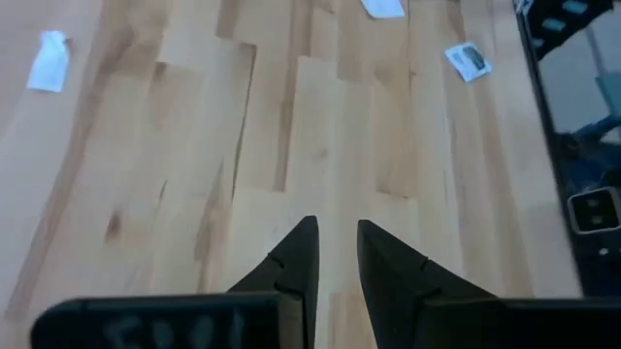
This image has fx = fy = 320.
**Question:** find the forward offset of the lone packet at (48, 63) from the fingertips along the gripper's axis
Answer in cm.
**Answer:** Approx. 18.2 cm.

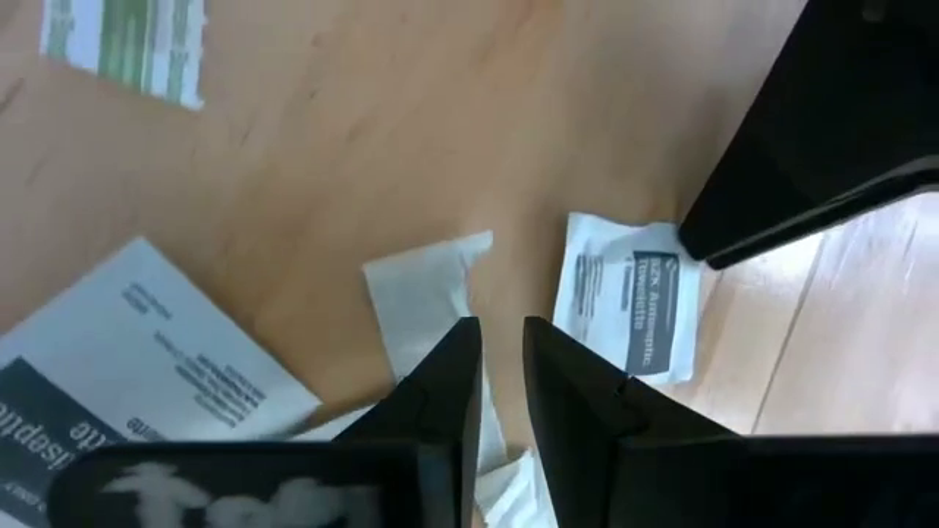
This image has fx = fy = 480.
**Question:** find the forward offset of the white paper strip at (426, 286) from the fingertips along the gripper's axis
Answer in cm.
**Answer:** Approx. 0.8 cm.

